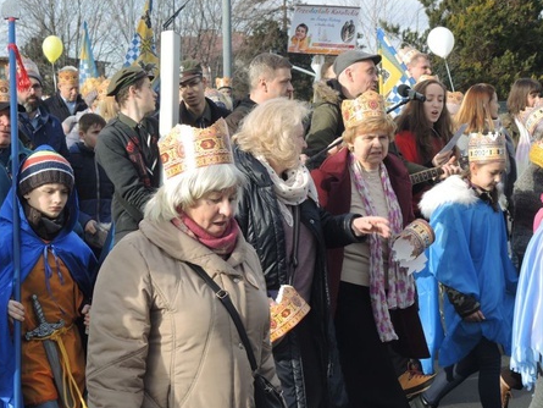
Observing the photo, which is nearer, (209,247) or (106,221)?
(209,247)

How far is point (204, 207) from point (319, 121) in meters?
3.21

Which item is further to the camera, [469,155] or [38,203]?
[469,155]

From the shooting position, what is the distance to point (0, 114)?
220 inches

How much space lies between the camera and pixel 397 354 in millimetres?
5973

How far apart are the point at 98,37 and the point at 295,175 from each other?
4728 centimetres

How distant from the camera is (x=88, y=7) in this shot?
171 feet

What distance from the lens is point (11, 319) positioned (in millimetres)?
4754

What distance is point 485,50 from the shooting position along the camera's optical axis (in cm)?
3062

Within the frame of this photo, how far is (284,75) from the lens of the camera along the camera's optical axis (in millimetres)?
6890

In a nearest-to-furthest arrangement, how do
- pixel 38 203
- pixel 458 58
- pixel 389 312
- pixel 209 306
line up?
pixel 209 306, pixel 38 203, pixel 389 312, pixel 458 58

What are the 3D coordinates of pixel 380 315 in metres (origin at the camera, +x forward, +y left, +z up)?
(5.64, -0.57, -0.59)

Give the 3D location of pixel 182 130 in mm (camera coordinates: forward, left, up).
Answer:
(3649, 301, 250)

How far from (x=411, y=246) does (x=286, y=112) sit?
0.94 meters

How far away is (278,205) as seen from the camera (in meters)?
5.09

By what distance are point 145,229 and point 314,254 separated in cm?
178

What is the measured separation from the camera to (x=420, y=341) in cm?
595

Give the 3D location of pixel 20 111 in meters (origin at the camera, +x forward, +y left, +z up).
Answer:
(7.81, 1.80, 0.66)

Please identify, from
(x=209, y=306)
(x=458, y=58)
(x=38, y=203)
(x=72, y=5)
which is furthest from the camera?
(x=72, y=5)

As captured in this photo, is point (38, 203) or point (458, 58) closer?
point (38, 203)

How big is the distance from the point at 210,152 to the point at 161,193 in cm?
22

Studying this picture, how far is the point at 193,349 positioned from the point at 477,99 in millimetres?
5065

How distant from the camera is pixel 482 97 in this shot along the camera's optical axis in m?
8.02
